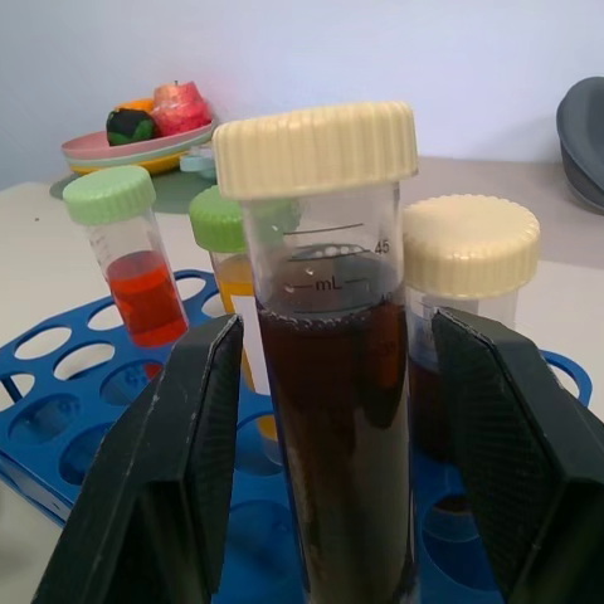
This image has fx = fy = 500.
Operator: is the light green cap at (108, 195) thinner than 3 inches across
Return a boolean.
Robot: true
